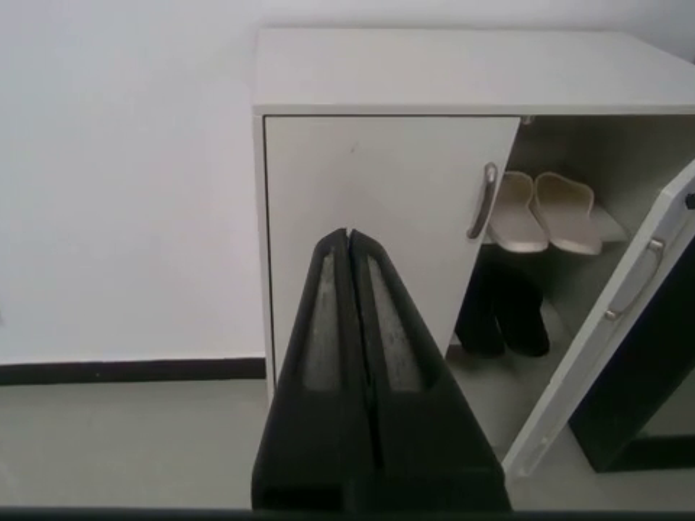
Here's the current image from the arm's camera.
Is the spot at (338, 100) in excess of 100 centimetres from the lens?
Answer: Nope.
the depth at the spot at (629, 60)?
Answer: Approximately 59.1 centimetres.
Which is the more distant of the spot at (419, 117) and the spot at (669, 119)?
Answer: The spot at (669, 119).
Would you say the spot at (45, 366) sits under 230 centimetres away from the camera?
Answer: Yep.
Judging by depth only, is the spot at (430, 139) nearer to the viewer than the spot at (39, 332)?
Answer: Yep.
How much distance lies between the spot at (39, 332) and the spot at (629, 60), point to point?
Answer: Approximately 109.9 centimetres.
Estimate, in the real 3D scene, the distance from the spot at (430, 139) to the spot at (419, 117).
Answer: Approximately 2.7 centimetres.
